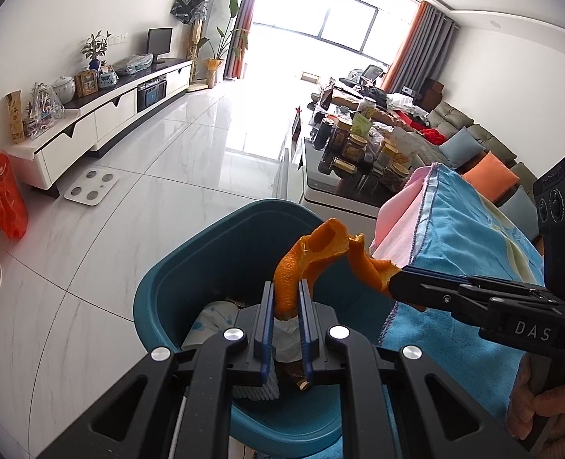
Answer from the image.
Question: how about the teal bin at pixel [189, 279], is it farther than 41cm from the camera
Answer: No

Question: Range to the surface at [315, 320]?
Answer: 8cm

Question: distance camera the surface at [366, 125]
Answer: 94cm

Question: Depth reading at the surface at [240, 186]?
Answer: 129cm

Question: How far from the camera would you say the surface at [263, 59] is?
Answer: 364cm

Question: How long would a straight line from the surface at [383, 85] to the teal bin at pixel [189, 279] be?
Answer: 365cm

Question: dist the surface at [436, 247] to the surface at [223, 340]?
Answer: 17cm

Question: Tell me the distance between the camera and the surface at [383, 85].
Answer: 274cm

